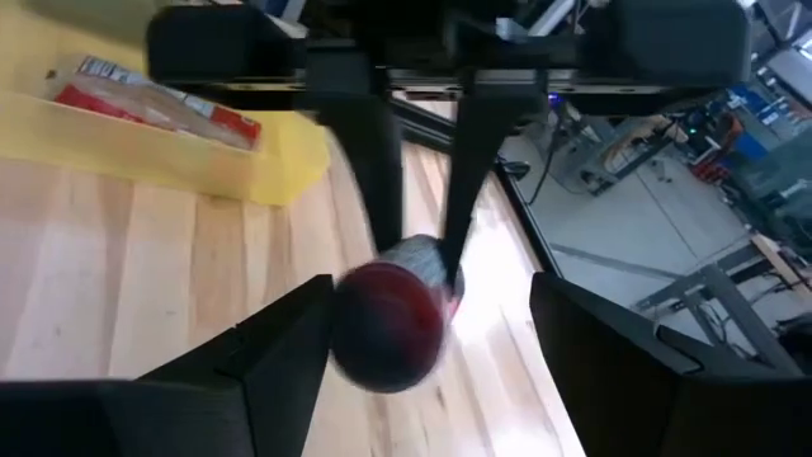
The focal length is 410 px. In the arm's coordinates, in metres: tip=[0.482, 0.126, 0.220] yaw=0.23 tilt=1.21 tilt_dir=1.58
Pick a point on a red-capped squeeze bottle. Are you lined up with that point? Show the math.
Red-capped squeeze bottle: pixel (396, 300)
Where the gripper would land if it went straight down: (442, 297)
Offset right in the picture ~ -0.012 m
Offset up in the picture ~ -0.003 m
Picture right, in the arm's axes = (cos(yaw), sin(yaw)) = (cos(0.23), sin(0.23)) = (0.974, 0.228)
Picture up, in the arm's axes = (-sin(yaw), cos(yaw)) = (-0.228, 0.974)
Move = offset right * picture right + offset up * picture up = -0.012 * (0.974, 0.228) + (-0.003) * (-0.228, 0.974) = (-0.011, -0.006) m
Target = tip + move = (0.482, 0.126) + (-0.011, -0.006) = (0.471, 0.120) m
Distance to move = sqrt((-0.011)**2 + (-0.006)**2) = 0.013 m
Lined up (within 0.02 m)? 0.013 < 0.02, so yes
